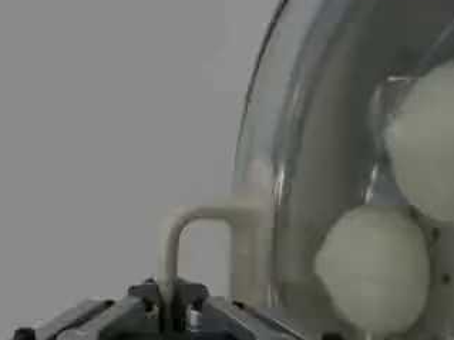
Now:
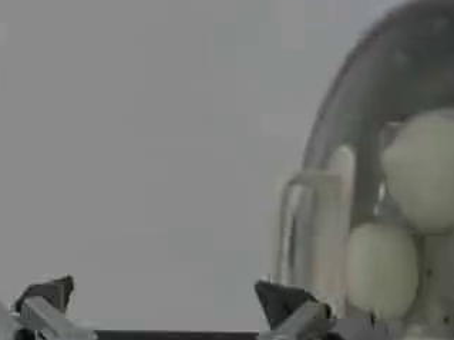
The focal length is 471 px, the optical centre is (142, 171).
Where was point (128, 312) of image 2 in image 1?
[79, 301]
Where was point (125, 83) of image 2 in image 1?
[26, 27]
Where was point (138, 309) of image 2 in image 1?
[90, 296]
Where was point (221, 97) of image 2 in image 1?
[151, 28]
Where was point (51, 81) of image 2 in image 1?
out of view
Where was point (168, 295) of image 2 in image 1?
[122, 275]
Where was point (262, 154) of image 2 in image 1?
[212, 93]
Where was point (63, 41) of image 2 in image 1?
out of view
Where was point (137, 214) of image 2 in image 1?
[69, 188]
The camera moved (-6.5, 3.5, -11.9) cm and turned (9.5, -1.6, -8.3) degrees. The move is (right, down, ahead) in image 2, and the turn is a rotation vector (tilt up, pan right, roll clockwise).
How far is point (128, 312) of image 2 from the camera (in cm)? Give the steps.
Match in image 1: (79, 301)
Lens distortion: small
With the camera's turn undone = (79, 301) rotated by (-9.5, 1.6, 8.3) degrees = (64, 378)
Shift in y = 378 - 312 = 66 px
Pixels from centre = 378 - 171 = 207 px
Depth = (focal length * move down - pixels from centre * move ahead) / shift = (471 * 3.5 - 207 * (-11.9)) / 66 = (1648.5 - (-2463.3)) / 66 = 4111.8 / 66 = 62.3 cm
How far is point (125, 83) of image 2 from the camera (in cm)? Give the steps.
Match in image 1: (26, 27)
Lens distortion: small
With the camera's turn undone = (26, 27) rotated by (-9.5, 1.6, 8.3) degrees = (59, 96)
Shift in x = 59 - 125 = -66 px
Pixels from centre = 59 - 142 = -83 px
Depth = (focal length * move right - pixels from centre * move ahead) / shift = (471 * (-6.5) - (-83) * (-11.9)) / (-66) = (-3061.5 - 987.7) / (-66) = -4049.2 / (-66) = 61.4 cm
